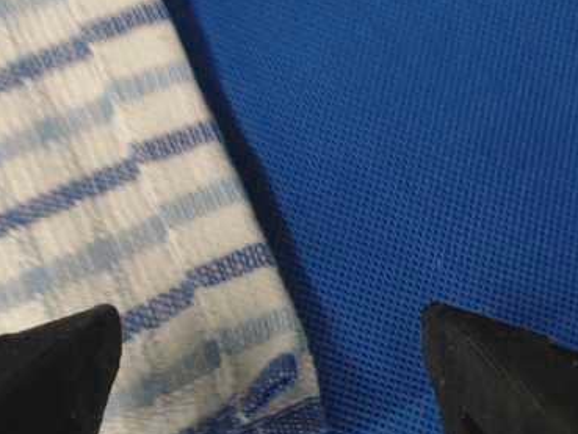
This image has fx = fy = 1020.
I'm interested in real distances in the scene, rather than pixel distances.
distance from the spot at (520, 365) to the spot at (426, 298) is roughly 80mm
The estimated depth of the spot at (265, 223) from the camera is 199mm.
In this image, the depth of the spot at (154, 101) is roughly 204mm.
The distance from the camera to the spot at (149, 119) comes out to 202mm.
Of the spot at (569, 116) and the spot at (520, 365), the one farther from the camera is the spot at (569, 116).
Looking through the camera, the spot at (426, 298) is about 196mm away.
